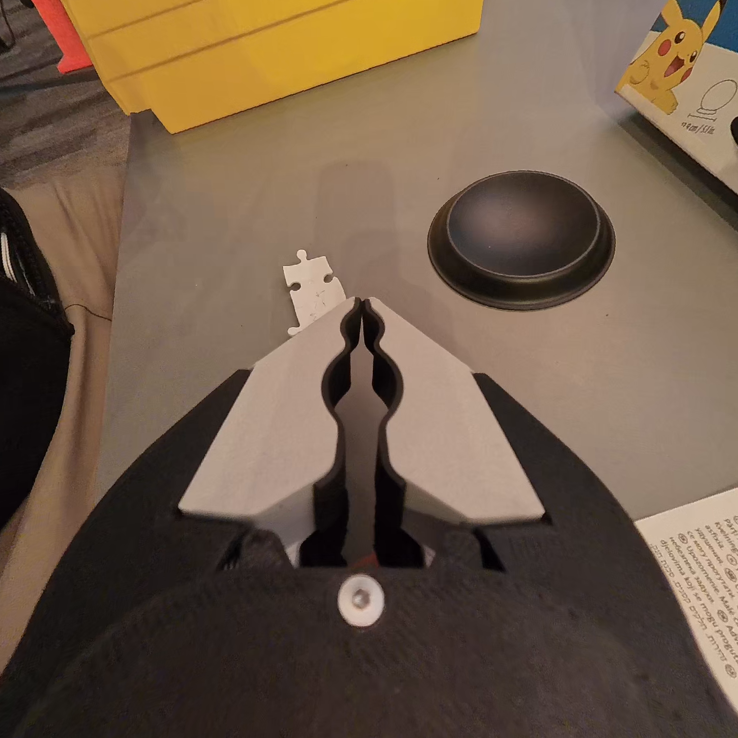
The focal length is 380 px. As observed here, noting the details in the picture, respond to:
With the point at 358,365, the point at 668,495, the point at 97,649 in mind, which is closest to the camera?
the point at 97,649

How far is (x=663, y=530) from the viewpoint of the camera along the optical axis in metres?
0.140

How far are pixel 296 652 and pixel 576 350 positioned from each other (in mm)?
163

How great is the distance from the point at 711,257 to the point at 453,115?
17.4cm

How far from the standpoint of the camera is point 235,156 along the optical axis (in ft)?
0.897

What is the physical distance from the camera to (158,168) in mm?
284

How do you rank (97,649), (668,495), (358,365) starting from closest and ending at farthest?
(97,649) → (668,495) → (358,365)

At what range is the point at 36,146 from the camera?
1.671m

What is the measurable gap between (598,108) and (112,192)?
0.377 m

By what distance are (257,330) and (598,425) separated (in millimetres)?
165

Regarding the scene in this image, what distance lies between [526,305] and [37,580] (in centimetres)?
25.1

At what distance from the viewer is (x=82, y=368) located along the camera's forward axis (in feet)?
0.734

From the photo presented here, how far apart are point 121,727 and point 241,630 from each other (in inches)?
0.52

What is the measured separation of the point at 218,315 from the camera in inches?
8.40

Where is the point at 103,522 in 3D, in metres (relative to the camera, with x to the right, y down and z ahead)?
(-0.043, 0.024, 0.063)

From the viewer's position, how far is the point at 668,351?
0.534 feet

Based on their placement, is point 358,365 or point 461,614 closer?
point 461,614

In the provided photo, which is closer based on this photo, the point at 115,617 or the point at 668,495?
the point at 115,617

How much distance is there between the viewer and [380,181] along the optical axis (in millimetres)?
235

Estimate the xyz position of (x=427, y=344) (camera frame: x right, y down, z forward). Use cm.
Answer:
(1.6, -0.8, 10.7)

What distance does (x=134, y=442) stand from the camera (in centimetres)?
18.9

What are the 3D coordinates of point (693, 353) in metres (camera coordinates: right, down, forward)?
(0.133, -0.008, 0.161)
